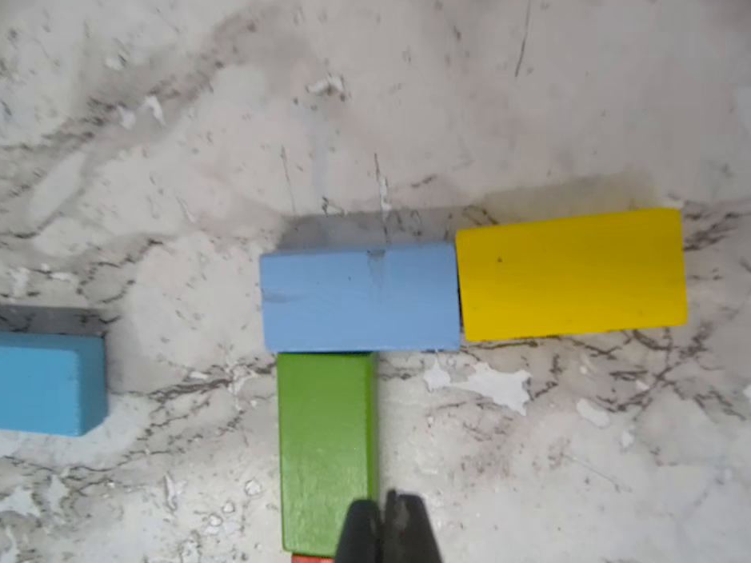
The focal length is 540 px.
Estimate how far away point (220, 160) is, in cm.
18.0
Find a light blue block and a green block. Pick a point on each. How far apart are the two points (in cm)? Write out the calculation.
Light blue block: pixel (359, 298), depth ≈ 16.1 cm
Green block: pixel (327, 415), depth ≈ 16.5 cm
Difference across the image ≈ 3.5 cm
Depth difference = 16.5 - 16.1 = 0.4 cm
Straight-line distance = √(difference across the image² + depth difference²) = √(3.5² + 0.4²) = 3.5 cm
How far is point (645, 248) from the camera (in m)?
0.147
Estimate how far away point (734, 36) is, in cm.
15.3
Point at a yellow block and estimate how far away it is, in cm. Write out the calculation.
Pixel: (577, 275)
Opposite edges: (459, 284), (683, 265)
Span in pixels = √((683 - 459)² + (284 - 265)²) = 225 px
Physical span ≈ 6.0 cm
Depth = focal length × physical span / span in pixels = 540 × 6.0 / 225 = 14.4 cm
